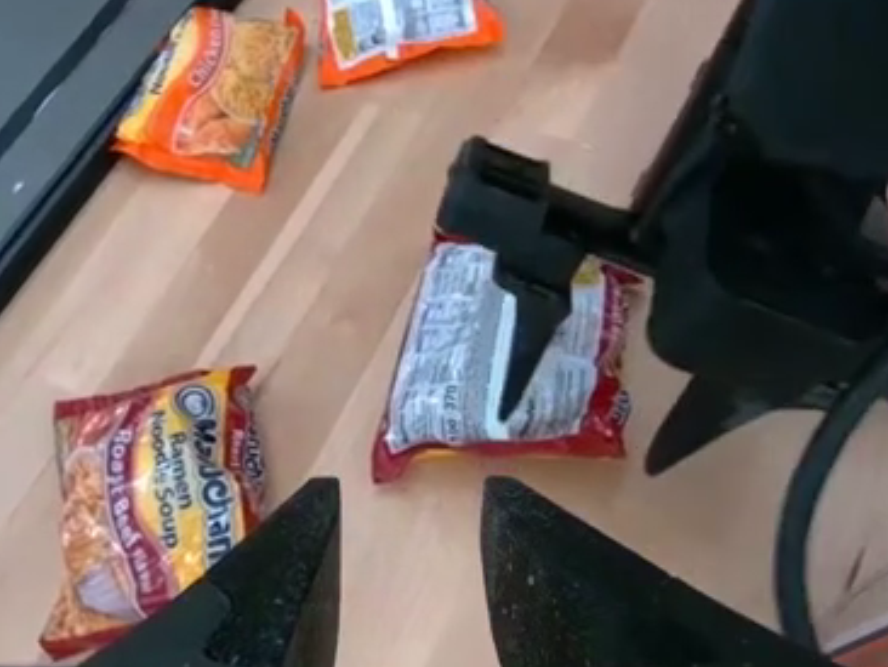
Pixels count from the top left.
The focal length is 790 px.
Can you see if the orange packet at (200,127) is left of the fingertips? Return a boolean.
true
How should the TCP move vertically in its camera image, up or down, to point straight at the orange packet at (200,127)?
Head up to aim at the orange packet at (200,127).
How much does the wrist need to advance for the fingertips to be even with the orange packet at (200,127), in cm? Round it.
Approximately 43 cm.
